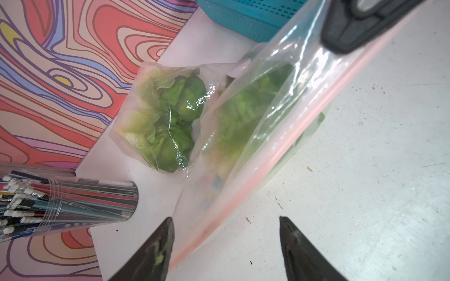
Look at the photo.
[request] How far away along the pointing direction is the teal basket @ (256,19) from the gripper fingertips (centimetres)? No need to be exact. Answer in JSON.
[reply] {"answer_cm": 24}
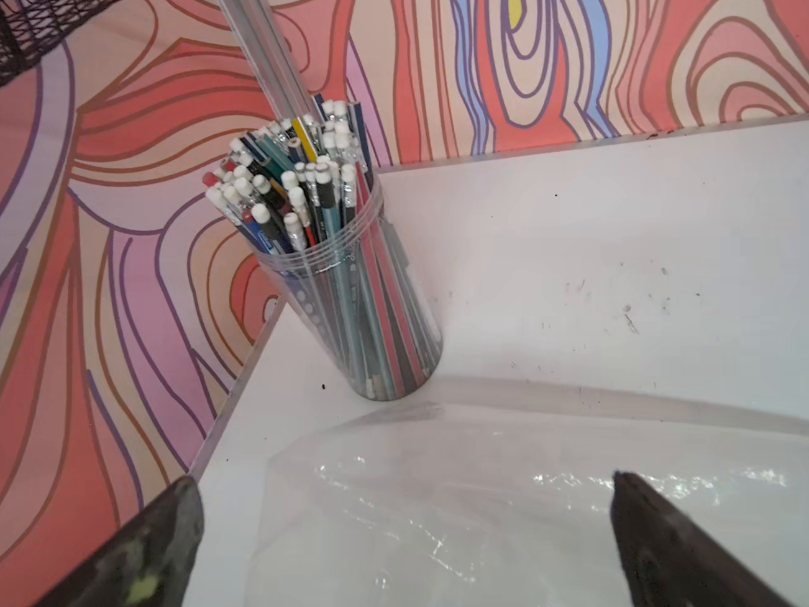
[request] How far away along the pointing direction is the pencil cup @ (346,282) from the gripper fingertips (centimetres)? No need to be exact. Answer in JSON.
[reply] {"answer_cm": 14}
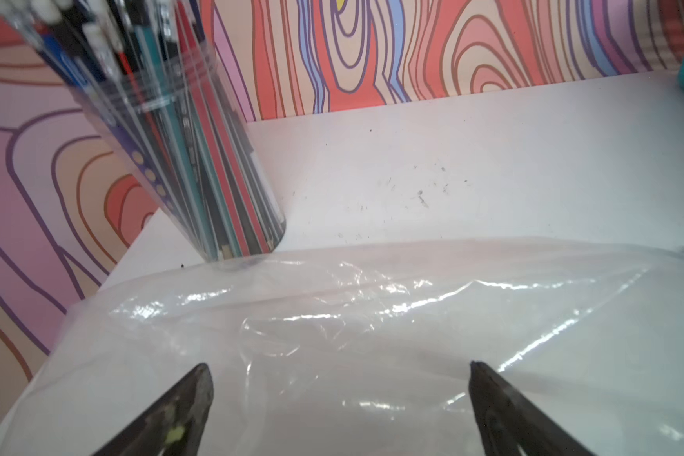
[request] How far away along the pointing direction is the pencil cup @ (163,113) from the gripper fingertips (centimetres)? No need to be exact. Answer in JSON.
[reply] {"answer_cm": 9}
